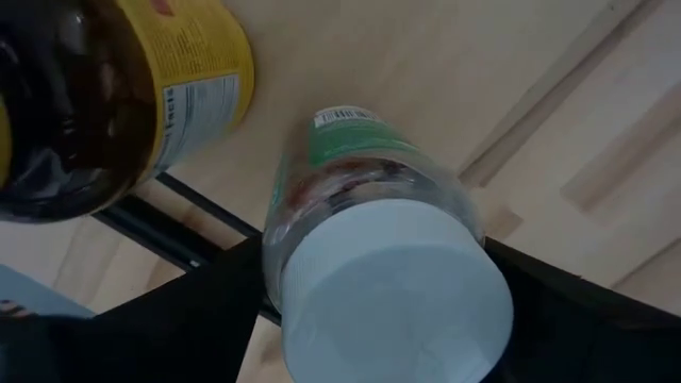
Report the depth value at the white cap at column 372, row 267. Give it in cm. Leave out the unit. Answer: 6.9
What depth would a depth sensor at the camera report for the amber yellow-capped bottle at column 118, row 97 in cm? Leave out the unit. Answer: 8.2
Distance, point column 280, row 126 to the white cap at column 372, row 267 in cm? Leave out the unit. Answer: 13.2
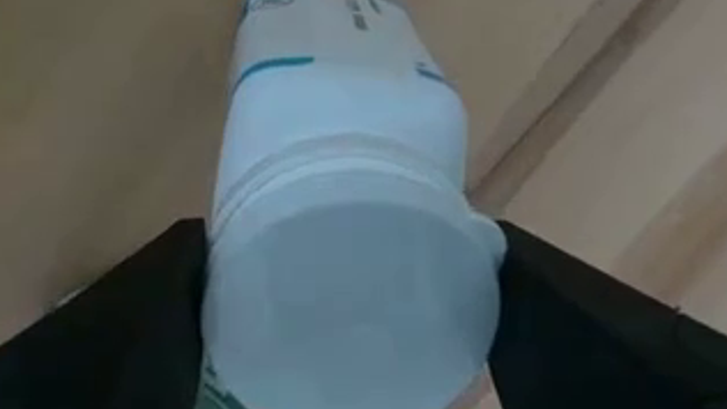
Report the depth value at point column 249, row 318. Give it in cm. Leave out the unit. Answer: 9.3
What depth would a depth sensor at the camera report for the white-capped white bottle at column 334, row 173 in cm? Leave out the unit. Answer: 8.9
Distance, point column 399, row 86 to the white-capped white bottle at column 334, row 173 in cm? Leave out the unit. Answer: 2.3
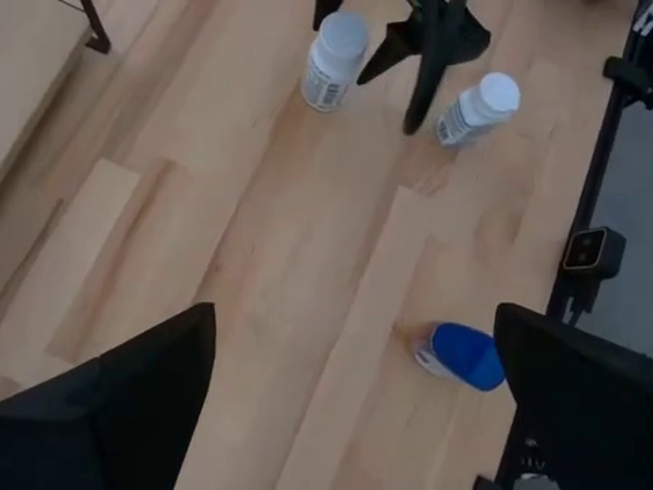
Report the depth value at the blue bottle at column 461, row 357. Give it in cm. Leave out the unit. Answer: 35.3
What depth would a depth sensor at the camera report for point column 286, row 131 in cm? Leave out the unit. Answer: 44.7
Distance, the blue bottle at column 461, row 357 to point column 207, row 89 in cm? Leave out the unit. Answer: 34.5
